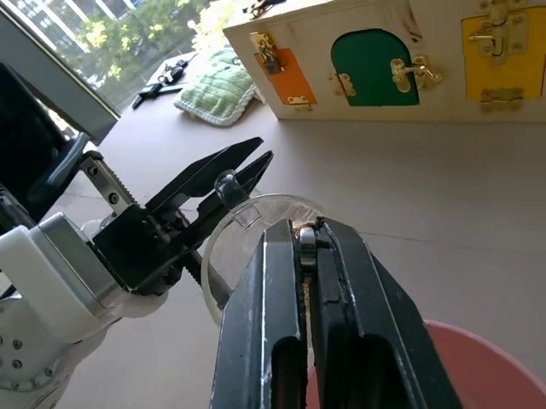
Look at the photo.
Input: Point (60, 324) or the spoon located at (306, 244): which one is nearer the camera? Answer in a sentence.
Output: The spoon located at (306, 244) sits closer.
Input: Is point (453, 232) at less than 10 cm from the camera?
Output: nope
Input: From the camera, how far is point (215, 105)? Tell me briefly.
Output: About 48.6 cm from the camera.
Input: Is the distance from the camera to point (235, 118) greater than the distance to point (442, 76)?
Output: yep
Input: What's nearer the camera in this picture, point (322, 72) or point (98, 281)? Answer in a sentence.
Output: The closer one is point (98, 281).
